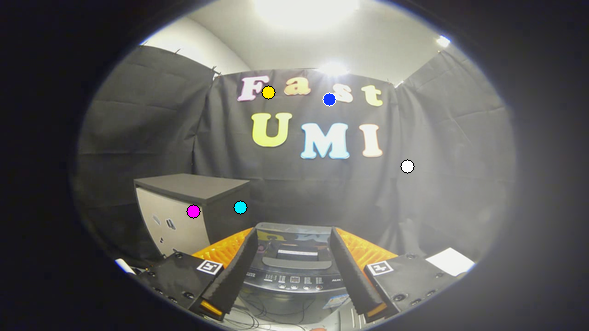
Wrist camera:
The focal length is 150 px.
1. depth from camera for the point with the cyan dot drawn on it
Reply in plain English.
That's 44.1 centimetres.
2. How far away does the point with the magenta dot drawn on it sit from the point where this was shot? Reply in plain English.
I'd say 25.8 centimetres.
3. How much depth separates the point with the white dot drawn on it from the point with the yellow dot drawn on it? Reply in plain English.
Roughly 23.3 centimetres farther from the camera.
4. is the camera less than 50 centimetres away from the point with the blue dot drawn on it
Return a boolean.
false
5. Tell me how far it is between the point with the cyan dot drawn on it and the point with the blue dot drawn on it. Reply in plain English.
I get 104.2 centimetres.
